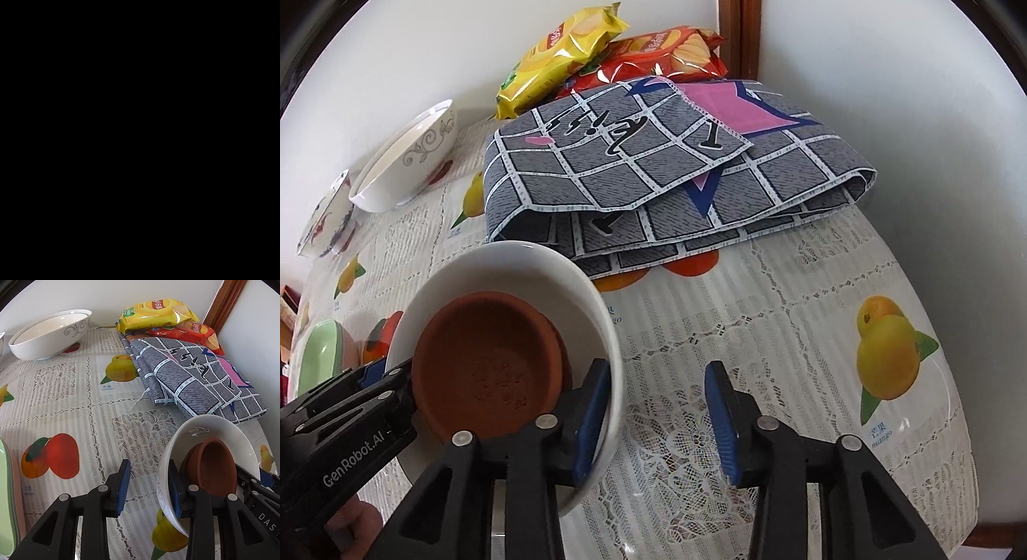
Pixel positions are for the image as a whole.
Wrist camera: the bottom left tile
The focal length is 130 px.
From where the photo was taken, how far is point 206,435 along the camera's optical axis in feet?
0.41

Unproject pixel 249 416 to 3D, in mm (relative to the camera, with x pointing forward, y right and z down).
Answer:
(187, 204, -11)

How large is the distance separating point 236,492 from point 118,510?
0.430ft

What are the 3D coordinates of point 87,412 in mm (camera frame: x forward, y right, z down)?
(158, -66, -11)

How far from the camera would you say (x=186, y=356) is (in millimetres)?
205

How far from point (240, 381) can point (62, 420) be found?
1.103 feet

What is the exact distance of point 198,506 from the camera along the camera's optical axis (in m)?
0.06

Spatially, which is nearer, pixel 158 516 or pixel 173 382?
pixel 158 516

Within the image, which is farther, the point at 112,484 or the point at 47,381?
the point at 47,381

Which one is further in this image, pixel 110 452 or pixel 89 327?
pixel 89 327

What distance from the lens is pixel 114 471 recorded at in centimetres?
12.9

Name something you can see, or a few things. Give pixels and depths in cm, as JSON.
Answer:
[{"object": "white bowl", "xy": [210, 431], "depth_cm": 12.4}, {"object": "folded grey cloth", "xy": [193, 377], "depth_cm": 14.1}]

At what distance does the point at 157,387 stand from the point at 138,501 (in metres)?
0.14

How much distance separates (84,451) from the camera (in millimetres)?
133

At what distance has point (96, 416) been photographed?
0.16m

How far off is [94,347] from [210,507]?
30.2 centimetres

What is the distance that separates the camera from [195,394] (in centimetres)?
13.0

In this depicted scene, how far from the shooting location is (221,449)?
0.367ft
